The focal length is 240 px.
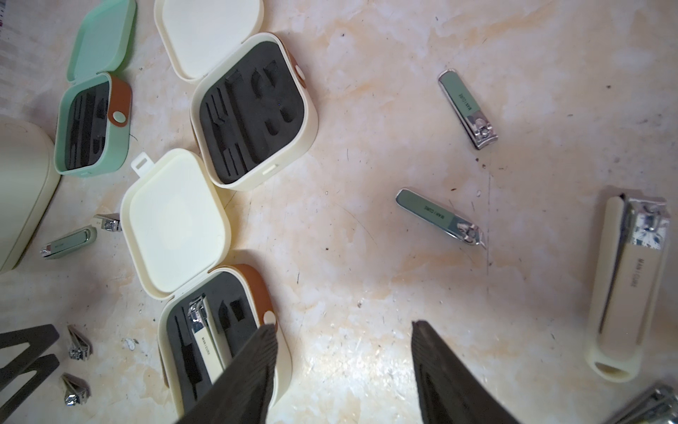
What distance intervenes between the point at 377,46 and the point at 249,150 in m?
0.14

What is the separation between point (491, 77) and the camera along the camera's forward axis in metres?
0.16

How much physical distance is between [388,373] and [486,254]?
0.10 metres

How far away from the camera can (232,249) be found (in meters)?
0.22

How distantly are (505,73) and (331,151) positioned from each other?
0.426 ft

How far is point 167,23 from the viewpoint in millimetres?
249

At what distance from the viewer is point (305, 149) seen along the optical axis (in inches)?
7.84

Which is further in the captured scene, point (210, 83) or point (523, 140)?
point (210, 83)

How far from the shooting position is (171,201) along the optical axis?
0.737 feet

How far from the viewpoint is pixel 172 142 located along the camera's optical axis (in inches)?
10.36

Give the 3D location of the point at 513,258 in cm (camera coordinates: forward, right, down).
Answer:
(14.6, 10.7, 2.8)

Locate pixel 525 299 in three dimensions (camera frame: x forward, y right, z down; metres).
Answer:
(0.141, 0.111, 0.050)

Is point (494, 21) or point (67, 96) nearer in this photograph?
point (494, 21)

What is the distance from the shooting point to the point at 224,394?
6.4 centimetres

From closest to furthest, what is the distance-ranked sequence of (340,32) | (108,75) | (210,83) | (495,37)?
(495,37) → (340,32) → (210,83) → (108,75)

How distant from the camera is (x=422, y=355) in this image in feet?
0.29

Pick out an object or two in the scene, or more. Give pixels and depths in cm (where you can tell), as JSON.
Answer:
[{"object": "green-faced clipper", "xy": [468, 110], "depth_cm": 15.9}, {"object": "large cream clipper", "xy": [628, 286]}, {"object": "cream-handled clipper", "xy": [200, 330], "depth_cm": 19.7}]

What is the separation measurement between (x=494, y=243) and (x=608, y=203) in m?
0.06
